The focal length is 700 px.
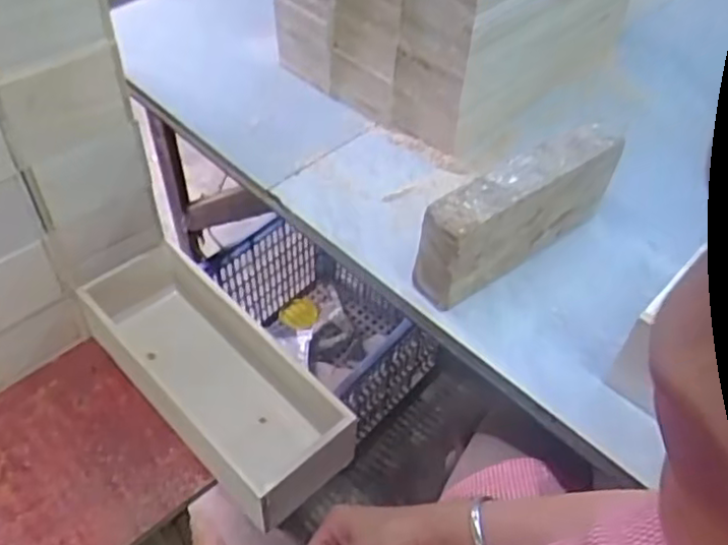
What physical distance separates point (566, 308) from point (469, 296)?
9.0 cm

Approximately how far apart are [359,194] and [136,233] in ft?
0.93

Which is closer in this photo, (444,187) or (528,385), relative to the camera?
(528,385)

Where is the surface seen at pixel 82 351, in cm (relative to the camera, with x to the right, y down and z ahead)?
(-33.9, 9.5, 84.6)

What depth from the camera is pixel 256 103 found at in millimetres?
818

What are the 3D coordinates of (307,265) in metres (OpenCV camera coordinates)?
(-0.116, -0.014, 1.442)

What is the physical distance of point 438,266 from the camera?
1.867ft

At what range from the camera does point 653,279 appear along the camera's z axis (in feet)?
2.17

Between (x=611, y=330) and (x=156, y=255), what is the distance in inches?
21.07

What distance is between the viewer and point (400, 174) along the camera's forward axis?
0.74 meters

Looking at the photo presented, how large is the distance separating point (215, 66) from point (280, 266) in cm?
57.5

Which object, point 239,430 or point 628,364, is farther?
point 239,430

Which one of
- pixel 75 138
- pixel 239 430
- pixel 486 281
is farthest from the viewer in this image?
pixel 239 430

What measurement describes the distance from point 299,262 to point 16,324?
69.3 cm

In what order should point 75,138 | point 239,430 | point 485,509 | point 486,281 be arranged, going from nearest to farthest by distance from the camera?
point 485,509
point 486,281
point 75,138
point 239,430

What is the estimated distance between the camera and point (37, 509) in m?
0.73

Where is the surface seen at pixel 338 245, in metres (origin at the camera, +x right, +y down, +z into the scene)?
(-0.025, -0.026, 0.665)

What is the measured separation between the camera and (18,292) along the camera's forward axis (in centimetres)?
75.2

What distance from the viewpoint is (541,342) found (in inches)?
23.76

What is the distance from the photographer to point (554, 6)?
2.404ft

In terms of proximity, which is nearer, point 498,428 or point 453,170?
point 498,428

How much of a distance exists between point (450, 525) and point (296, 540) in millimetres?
682

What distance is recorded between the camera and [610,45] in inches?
34.41
